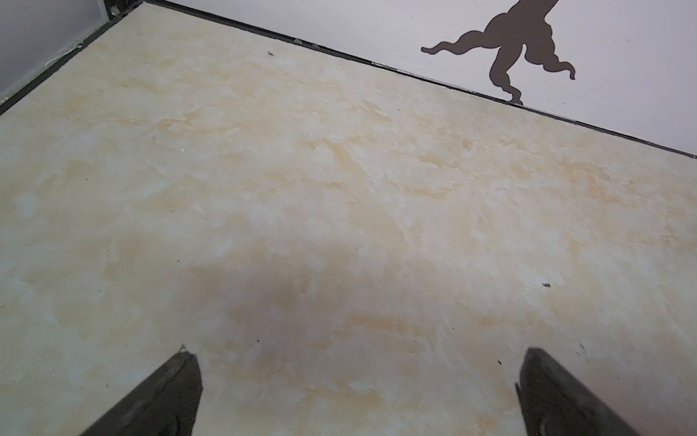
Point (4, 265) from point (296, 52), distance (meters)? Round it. 0.37 m
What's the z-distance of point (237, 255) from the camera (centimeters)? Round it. 28 cm
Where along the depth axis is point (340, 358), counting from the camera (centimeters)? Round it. 26 cm
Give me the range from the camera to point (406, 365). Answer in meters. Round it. 0.26 m
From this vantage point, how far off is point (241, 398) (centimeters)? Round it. 23 cm
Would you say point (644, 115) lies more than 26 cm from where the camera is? yes
